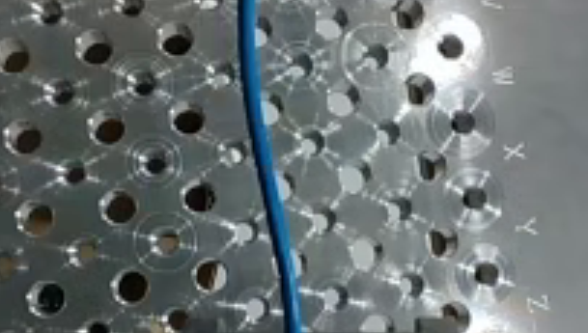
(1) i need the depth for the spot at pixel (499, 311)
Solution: Approximately 22.2 centimeters
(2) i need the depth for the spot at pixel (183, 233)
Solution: Approximately 21.7 centimeters
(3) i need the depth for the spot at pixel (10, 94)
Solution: Approximately 21.8 centimeters
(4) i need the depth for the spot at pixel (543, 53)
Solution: Approximately 23.4 centimeters
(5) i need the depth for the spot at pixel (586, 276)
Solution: Approximately 22.6 centimeters
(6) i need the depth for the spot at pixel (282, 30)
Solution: Approximately 22.7 centimeters
